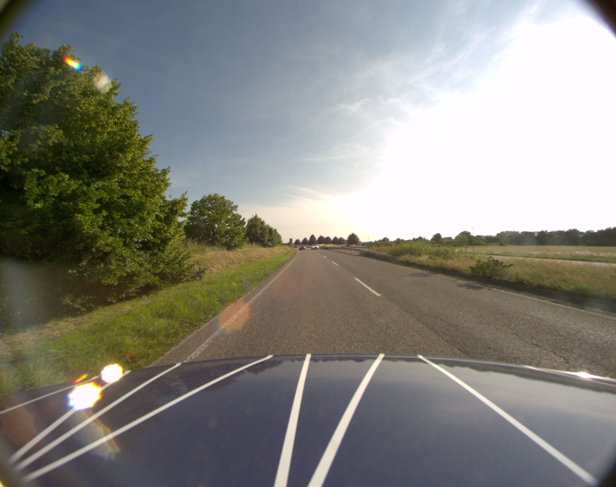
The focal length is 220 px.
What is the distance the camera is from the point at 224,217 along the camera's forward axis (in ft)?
63.1

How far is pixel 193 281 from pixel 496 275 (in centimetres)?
1180

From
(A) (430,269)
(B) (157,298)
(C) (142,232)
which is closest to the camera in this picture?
(B) (157,298)

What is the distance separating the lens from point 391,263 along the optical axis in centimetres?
1615

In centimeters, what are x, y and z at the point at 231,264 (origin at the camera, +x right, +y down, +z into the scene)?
(-545, 130, 1524)

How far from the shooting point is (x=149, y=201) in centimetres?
772

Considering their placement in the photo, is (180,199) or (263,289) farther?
(180,199)

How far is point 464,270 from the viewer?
8997mm

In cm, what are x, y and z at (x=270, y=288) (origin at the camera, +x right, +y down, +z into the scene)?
(-149, 166, 841)

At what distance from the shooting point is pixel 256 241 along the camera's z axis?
3478 cm

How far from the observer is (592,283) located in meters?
5.60

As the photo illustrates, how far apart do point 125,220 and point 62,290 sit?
239 centimetres

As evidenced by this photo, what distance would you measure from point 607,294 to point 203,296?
9897 millimetres

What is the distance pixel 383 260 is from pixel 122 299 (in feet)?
54.1

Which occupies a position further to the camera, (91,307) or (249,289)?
(249,289)

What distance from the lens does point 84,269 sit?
5.42 m

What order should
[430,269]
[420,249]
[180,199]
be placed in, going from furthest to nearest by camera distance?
1. [420,249]
2. [430,269]
3. [180,199]

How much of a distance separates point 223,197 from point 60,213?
15.7 m

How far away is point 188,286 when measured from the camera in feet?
30.1

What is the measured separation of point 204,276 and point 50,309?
4578 millimetres

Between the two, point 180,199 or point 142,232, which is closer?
point 142,232

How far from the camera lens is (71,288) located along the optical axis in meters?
5.31

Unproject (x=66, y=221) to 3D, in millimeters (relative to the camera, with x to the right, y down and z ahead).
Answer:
(-6410, -638, 5725)
